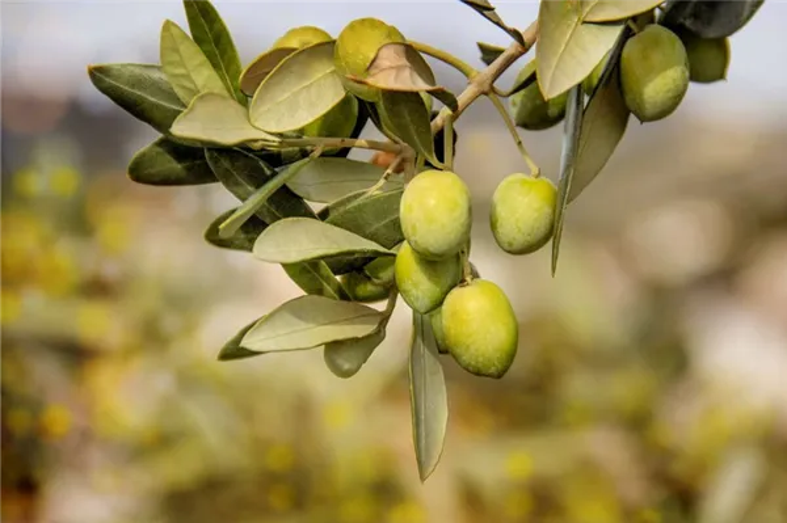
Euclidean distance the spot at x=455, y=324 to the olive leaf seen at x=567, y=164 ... 2 inches.
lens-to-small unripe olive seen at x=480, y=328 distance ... 12 inches.
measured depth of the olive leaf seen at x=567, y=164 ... 12 inches.
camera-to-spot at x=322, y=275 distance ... 13 inches.
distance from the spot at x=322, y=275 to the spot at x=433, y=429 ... 2 inches.
